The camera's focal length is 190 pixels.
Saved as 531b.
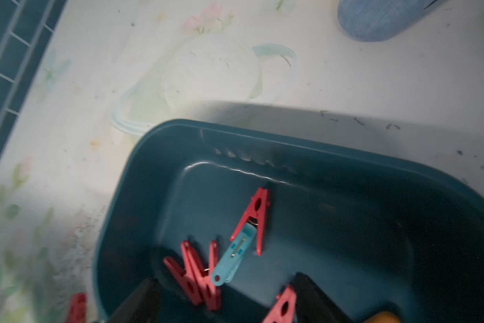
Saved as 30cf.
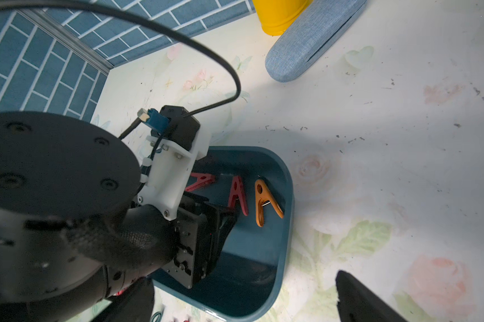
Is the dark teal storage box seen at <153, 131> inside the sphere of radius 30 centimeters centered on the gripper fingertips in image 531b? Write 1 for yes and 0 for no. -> 1
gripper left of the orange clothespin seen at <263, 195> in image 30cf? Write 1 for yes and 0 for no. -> 1
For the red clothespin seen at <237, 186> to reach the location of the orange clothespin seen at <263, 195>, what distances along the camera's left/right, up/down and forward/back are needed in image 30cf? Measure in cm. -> right: 3.5 / down: 1.0 / back: 2.3
